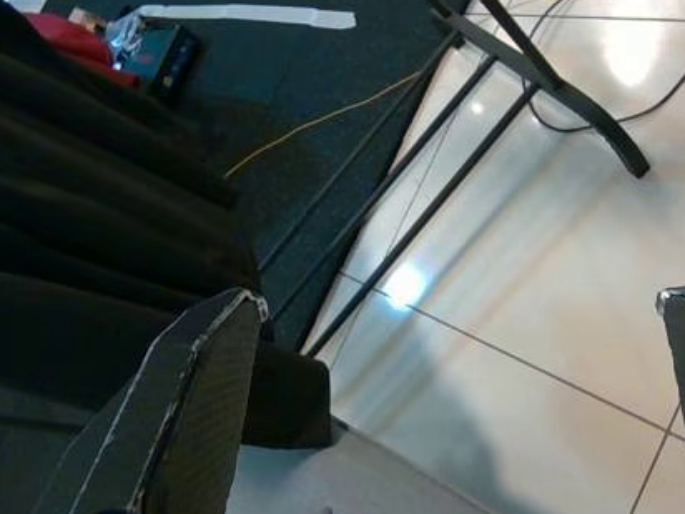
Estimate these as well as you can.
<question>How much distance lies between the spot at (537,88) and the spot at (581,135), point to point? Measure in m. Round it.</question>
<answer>Looks like 0.10 meters.</answer>
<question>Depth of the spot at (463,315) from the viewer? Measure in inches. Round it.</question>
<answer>About 42 inches from the camera.</answer>
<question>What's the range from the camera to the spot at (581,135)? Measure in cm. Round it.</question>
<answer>103 centimeters.</answer>
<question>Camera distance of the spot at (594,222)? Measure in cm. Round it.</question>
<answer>Roughly 96 centimeters from the viewpoint.</answer>
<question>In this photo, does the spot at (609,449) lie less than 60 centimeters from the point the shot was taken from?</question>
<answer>nope</answer>
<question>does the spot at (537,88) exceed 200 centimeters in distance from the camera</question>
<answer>nope</answer>
